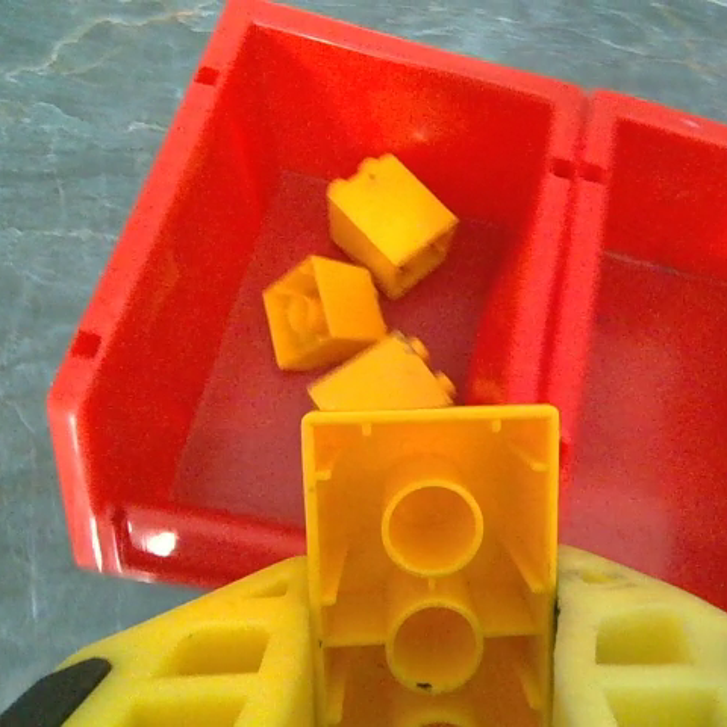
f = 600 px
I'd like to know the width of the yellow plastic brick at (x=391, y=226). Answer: Around 50mm
